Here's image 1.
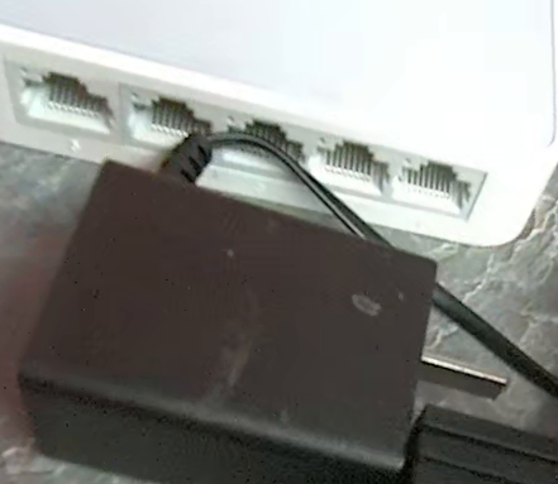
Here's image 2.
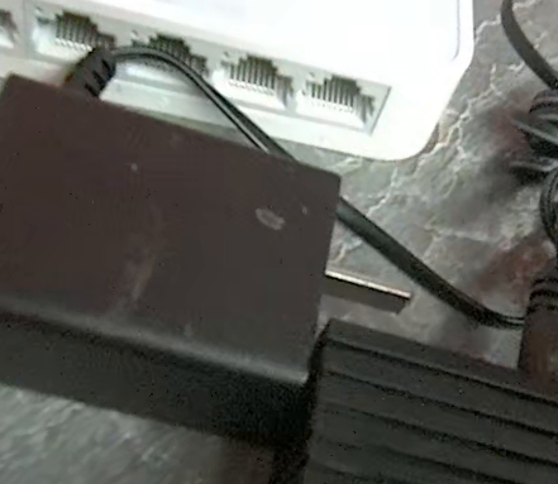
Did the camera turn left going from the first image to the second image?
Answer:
No.
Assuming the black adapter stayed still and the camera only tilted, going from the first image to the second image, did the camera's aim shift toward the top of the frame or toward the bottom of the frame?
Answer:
Toward the bottom of the frame.
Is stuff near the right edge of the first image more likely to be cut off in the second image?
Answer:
No.
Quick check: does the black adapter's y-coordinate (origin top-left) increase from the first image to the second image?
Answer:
No.
